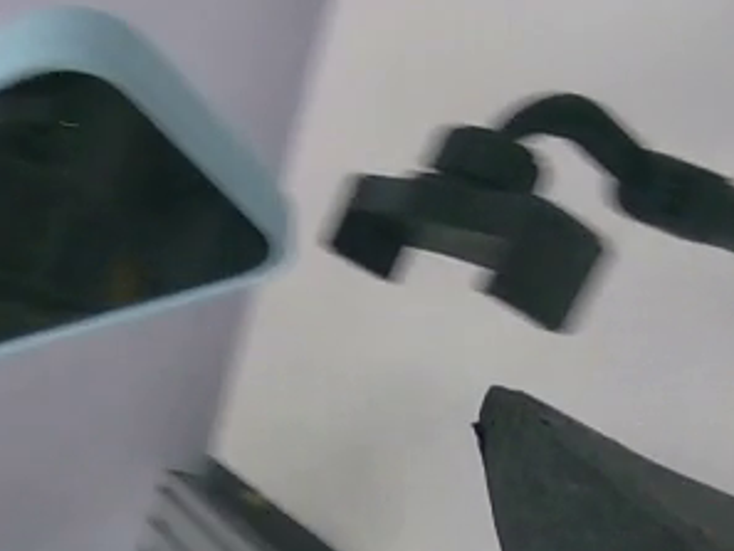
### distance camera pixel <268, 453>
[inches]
It's roughly 27.9 in from the lens.

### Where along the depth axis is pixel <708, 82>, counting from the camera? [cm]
It's 46.0 cm away.

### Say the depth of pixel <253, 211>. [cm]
It's about 18.3 cm away.

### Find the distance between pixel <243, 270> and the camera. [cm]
Approximately 19.7 cm.

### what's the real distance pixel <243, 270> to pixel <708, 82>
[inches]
~12.9 in

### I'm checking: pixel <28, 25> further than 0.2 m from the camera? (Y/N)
N

